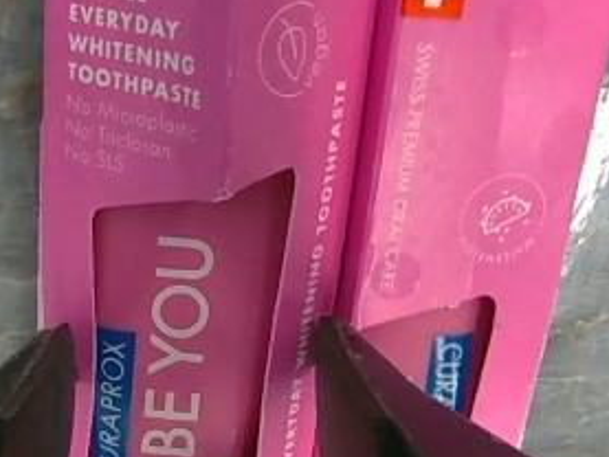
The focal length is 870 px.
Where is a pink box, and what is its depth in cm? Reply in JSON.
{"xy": [207, 38], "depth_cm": 11.5}
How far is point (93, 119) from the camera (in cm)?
12.8
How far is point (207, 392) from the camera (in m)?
0.141
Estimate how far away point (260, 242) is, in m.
0.131
